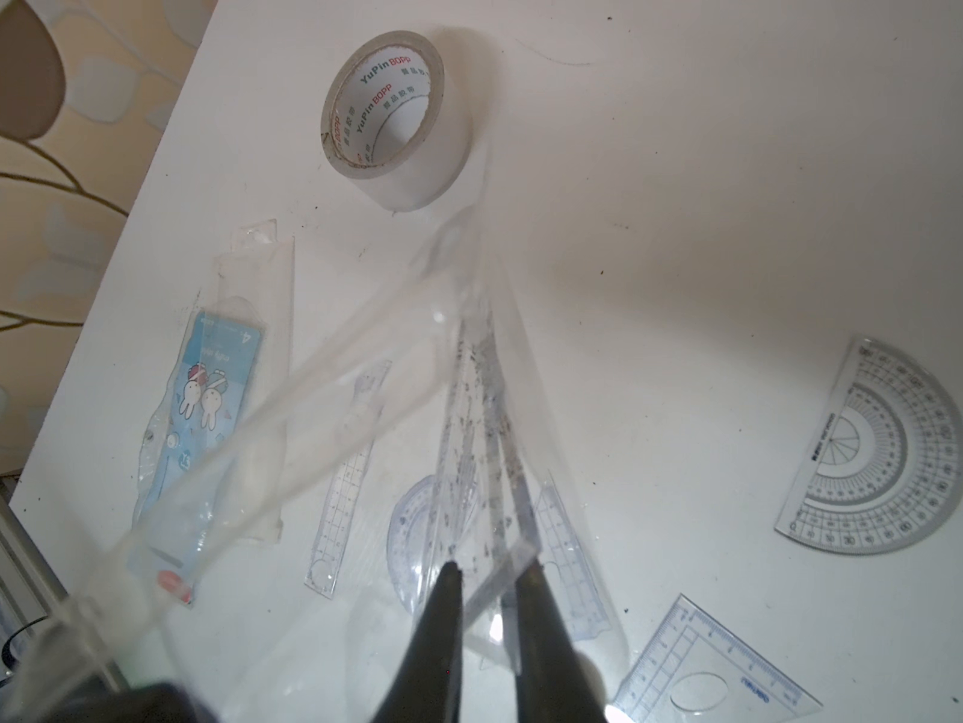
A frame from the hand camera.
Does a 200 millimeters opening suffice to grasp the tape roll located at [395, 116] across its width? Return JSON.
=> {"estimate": true}
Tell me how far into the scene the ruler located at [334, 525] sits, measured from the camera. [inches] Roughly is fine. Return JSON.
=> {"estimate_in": 11}
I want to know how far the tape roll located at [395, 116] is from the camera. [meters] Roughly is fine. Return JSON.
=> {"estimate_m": 0.31}
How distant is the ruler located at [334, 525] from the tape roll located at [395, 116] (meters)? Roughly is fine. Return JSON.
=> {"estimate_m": 0.29}
